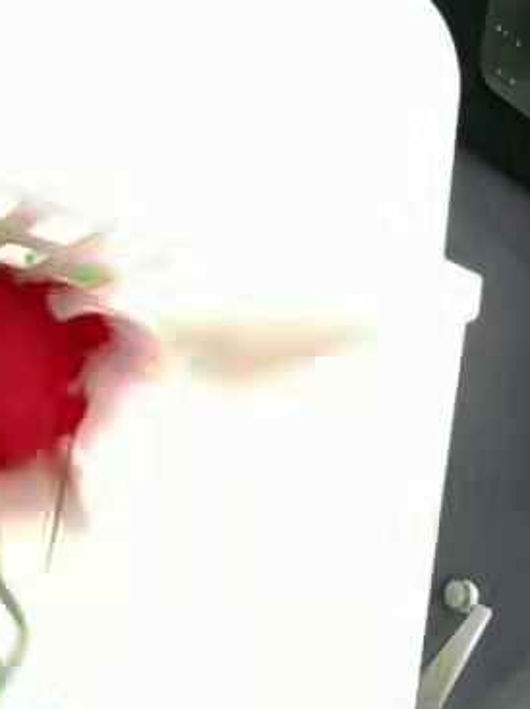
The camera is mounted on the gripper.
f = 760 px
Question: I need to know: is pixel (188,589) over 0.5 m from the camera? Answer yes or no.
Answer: No

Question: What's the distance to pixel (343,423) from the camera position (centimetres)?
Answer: I'd estimate 28.9 cm.

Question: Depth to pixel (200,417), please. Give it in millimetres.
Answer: 330 mm or so.

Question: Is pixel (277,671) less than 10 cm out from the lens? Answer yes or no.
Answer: No

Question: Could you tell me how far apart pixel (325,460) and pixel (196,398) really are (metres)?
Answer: I get 0.068 m.

